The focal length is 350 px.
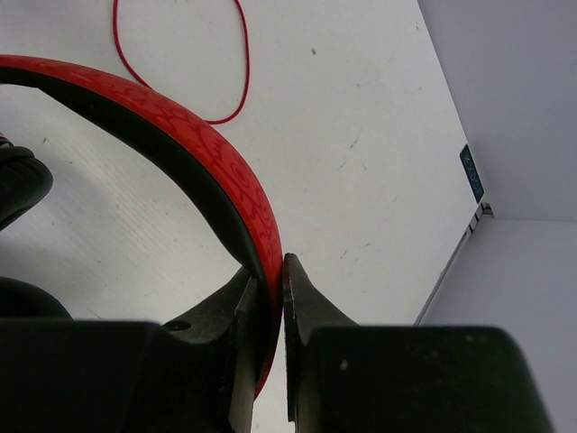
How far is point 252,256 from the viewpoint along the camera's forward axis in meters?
0.110

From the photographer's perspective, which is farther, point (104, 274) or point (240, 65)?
point (240, 65)

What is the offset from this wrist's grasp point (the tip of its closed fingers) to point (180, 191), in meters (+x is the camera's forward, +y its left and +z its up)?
(0.149, 0.085, 0.042)

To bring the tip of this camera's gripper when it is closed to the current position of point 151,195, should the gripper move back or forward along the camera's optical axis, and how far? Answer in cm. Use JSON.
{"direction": "forward", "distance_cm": 13.5}

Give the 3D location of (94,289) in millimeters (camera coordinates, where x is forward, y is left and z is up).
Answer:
(262, 146, -50)

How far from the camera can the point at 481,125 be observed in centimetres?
56.2

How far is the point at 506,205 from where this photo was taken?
639mm

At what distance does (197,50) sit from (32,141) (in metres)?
0.148

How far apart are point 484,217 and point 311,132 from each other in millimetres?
478

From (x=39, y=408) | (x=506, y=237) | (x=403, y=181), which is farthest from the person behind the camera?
(x=506, y=237)

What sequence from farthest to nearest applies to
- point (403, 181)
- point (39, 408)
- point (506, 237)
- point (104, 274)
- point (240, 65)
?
point (506, 237) > point (403, 181) > point (240, 65) > point (104, 274) > point (39, 408)

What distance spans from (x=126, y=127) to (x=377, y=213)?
391 mm

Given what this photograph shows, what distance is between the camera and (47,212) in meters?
0.242

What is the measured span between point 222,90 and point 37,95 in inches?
5.52

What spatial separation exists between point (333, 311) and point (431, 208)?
48.8 centimetres

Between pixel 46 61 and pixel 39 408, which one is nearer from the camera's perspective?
pixel 39 408

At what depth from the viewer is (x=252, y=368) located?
0.113 m

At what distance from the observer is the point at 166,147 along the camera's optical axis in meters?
0.100

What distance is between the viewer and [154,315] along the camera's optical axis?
29.1 centimetres

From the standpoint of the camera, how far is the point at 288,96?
36.2 cm

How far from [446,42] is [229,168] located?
1.730 feet

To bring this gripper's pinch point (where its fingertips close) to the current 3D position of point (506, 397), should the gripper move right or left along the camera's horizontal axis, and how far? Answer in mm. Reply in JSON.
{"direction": "right", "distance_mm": 25}

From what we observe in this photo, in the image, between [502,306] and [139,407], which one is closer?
[139,407]

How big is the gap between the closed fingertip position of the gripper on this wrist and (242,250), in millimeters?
42

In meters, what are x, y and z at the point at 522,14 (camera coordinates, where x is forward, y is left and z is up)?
(0.432, -0.289, 0.255)

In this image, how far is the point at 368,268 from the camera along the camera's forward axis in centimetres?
45.2

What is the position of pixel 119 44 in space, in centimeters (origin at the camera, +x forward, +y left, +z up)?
(26.2, 12.7, 13.3)
